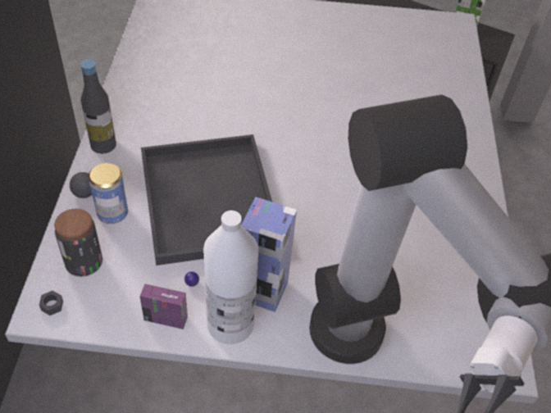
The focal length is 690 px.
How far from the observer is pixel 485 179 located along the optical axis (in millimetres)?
1556

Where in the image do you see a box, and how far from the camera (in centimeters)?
(164, 306), 121.3 centimeters

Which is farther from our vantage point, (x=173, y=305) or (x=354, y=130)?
(x=173, y=305)

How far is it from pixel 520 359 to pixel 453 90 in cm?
100.4

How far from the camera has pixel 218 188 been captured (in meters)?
1.489

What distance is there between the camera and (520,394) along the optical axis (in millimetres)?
1222

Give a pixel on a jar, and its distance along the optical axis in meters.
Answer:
(78, 242), 1.241 meters

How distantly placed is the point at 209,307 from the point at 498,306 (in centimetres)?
48.8

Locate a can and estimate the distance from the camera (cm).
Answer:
(108,192), 133.6 cm

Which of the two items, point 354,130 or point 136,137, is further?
point 136,137

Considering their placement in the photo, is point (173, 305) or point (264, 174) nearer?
point (173, 305)

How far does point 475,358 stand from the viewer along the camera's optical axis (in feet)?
2.922

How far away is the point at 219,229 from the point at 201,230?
35.4 centimetres

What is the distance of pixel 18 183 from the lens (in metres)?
1.981

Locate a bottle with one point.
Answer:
(230, 280)

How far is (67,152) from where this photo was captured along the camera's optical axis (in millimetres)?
2393

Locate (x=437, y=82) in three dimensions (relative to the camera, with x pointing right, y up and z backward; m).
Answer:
(0.412, 0.317, -1.768)

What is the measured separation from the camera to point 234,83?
1724mm

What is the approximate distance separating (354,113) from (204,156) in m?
0.725

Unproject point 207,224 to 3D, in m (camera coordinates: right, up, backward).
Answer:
(-0.143, -0.037, -1.424)

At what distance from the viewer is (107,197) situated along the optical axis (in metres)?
1.343
